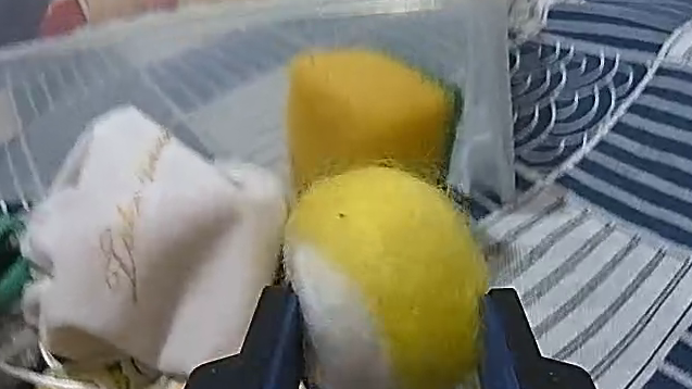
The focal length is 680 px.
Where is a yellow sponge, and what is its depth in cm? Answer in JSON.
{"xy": [364, 112], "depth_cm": 16.1}
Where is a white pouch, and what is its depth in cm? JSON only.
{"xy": [158, 253], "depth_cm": 15.9}
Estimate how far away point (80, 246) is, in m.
0.16
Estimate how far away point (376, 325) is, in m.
0.10
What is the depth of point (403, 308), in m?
0.10
